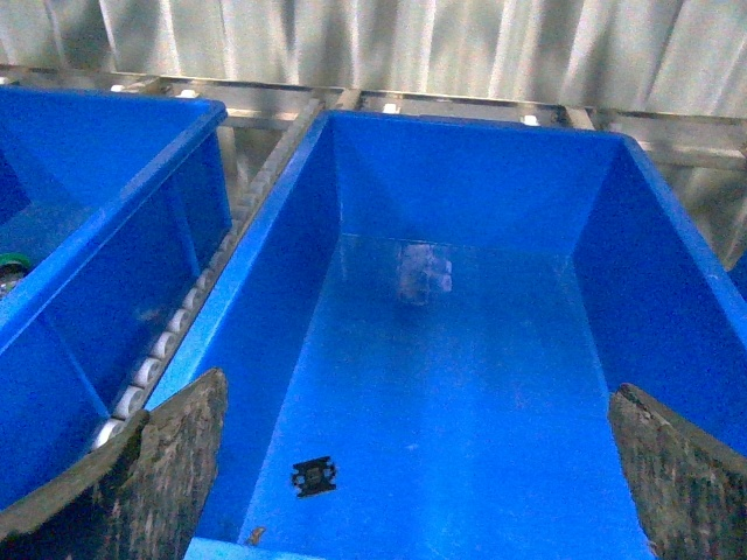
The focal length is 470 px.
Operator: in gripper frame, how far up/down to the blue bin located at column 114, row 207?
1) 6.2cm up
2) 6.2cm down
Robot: 2)
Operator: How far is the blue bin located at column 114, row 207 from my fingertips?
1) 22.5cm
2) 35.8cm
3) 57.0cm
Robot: 2)
